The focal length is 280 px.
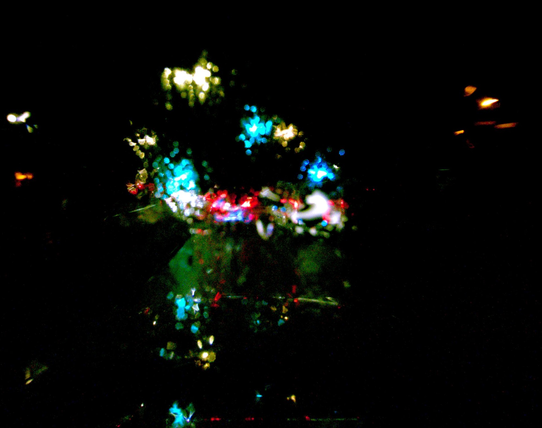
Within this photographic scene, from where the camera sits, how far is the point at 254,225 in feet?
34.1

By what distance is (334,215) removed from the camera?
879cm

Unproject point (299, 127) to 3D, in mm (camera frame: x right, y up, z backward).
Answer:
(1753, 5279, -16976)

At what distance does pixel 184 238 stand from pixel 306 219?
12.9ft

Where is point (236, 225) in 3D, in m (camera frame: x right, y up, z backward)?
(-1.28, -0.43, -10.27)

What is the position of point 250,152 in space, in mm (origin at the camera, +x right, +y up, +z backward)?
(-4295, 12797, -56918)

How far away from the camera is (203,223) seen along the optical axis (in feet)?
33.3

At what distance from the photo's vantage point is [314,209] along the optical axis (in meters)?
8.61

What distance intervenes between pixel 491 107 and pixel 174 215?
1831cm

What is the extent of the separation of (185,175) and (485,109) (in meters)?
15.8

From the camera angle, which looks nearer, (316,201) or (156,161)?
(316,201)

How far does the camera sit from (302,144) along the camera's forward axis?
1709 cm

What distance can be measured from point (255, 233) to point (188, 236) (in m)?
2.47

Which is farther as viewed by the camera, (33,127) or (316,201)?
(33,127)

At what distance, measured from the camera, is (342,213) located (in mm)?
8847

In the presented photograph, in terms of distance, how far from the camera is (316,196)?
28.6ft

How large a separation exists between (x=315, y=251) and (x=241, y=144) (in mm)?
52314

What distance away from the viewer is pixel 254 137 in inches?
659

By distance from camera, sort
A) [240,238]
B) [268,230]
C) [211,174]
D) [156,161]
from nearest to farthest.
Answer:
[240,238] → [268,230] → [156,161] → [211,174]

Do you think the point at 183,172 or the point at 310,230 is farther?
the point at 183,172

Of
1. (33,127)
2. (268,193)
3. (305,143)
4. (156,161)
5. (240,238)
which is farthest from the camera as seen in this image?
(268,193)

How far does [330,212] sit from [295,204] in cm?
107

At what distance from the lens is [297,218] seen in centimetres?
857
